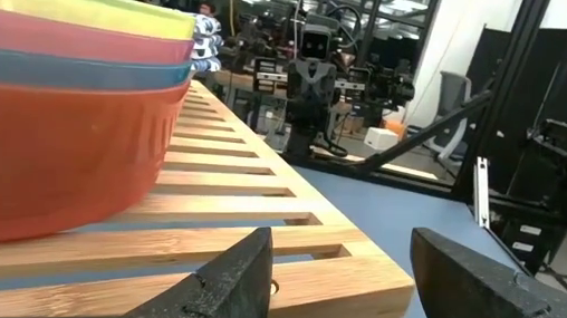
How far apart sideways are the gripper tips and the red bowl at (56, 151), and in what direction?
0.079 metres left
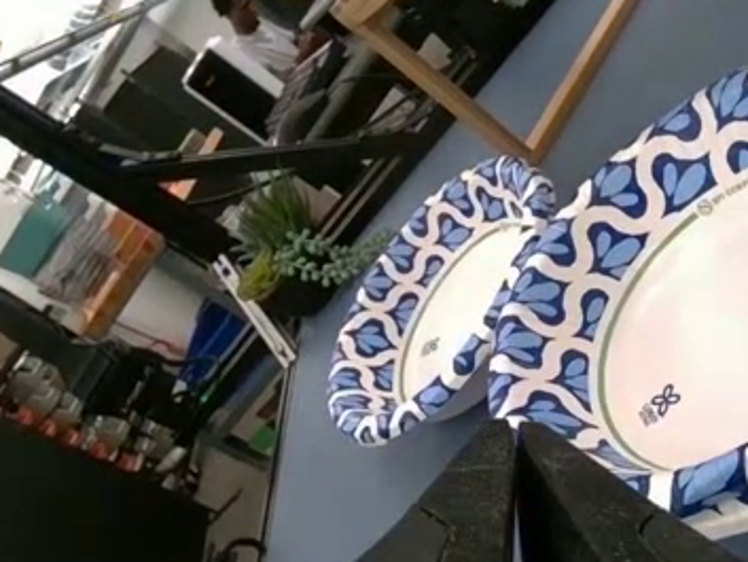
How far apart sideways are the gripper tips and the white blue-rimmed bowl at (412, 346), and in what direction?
0.036 metres left
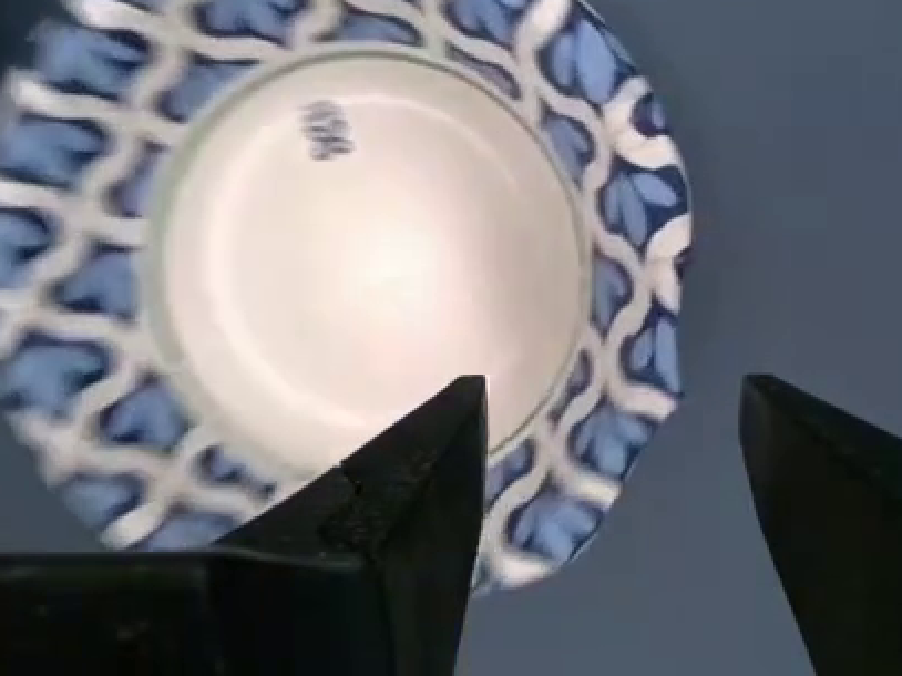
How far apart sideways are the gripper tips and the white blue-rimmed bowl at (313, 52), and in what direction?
0.072 metres left
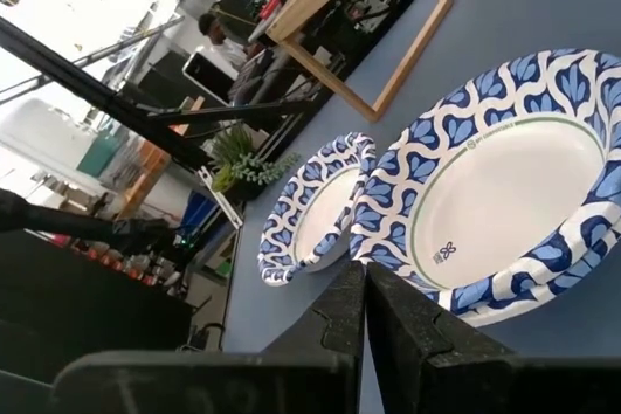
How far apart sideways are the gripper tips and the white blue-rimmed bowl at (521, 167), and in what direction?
0.110 metres right
